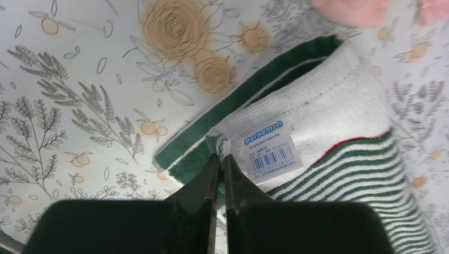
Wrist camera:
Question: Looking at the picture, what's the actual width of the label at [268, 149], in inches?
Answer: 1.4 in

